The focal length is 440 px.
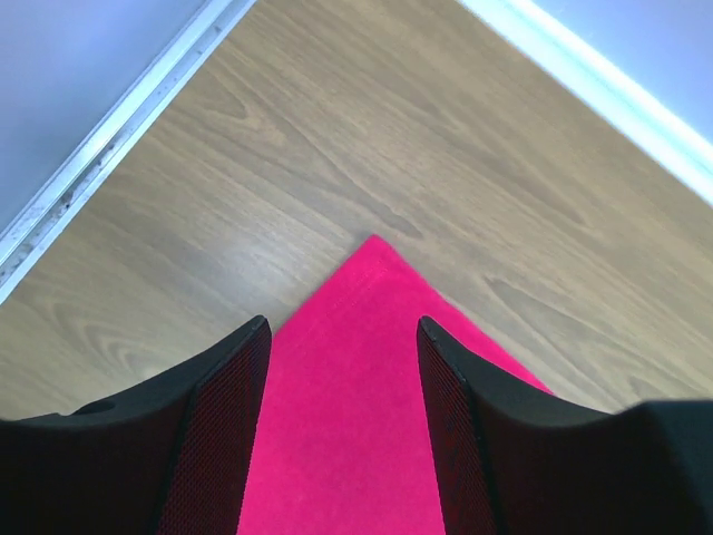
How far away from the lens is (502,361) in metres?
0.283

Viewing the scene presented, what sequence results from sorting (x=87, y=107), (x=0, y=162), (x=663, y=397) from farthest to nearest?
(x=663, y=397), (x=87, y=107), (x=0, y=162)

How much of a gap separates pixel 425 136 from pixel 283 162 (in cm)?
9.4

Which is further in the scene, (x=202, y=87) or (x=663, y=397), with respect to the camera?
(x=663, y=397)

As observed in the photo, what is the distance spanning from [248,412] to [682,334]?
31.3 centimetres

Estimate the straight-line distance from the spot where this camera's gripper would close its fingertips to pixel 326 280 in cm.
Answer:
12.8

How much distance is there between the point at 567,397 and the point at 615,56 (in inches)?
9.25

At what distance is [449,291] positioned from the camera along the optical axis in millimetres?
284

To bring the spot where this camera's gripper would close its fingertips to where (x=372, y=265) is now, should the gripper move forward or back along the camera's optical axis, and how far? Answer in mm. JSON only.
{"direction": "forward", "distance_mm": 129}

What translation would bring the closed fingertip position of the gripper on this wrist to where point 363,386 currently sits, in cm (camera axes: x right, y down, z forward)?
(0.9, 5.2, 12.3)

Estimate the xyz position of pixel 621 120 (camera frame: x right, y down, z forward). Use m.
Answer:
(0.185, -0.107, 0.305)

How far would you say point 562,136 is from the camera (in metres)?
0.299

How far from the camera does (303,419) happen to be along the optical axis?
0.875ft

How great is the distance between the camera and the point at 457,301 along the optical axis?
0.284 m

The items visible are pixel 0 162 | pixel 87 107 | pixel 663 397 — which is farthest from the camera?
pixel 663 397

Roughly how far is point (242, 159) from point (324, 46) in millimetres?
93

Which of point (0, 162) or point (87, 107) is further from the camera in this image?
point (87, 107)

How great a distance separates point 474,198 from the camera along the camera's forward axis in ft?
0.950

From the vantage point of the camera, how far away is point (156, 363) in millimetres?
261

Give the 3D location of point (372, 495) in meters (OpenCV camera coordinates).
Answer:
(0.008, 0.137, 0.268)

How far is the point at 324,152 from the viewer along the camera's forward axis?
28.0 centimetres

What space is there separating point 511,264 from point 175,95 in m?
0.243

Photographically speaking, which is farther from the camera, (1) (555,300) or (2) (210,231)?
(1) (555,300)

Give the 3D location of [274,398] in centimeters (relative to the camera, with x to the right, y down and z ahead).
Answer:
(-5.2, 7.7, 26.6)

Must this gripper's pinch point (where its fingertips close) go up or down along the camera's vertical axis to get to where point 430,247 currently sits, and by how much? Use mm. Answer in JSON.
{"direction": "up", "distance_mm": 35}

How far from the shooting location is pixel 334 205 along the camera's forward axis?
279 millimetres

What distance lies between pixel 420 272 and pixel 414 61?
14.1 centimetres
